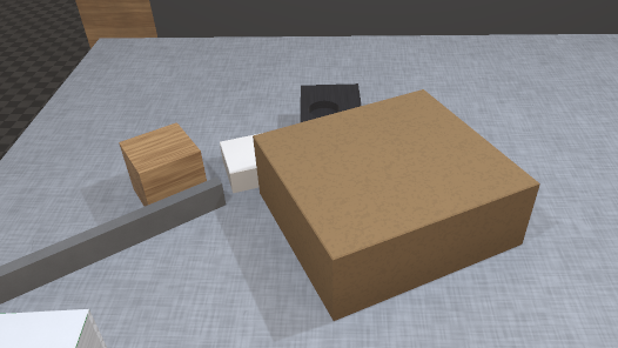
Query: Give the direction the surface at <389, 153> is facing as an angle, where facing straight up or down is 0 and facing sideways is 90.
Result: 0°.
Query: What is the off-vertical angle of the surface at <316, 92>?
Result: 90°.
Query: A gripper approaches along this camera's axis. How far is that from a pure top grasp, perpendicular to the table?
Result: 51°.
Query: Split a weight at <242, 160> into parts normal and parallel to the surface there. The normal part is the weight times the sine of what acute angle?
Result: 90°.
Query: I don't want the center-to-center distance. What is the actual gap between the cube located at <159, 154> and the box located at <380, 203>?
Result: 0.041m.
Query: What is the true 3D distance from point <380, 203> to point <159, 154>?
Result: 0.178m.
